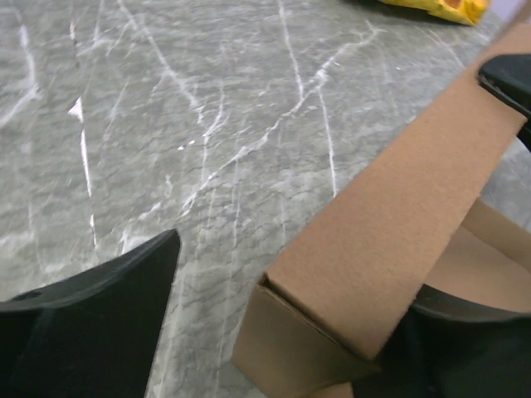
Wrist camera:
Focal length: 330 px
Query: Say whether the arm needs to shift left or right to align with the box at <410, 224>.
Result: right
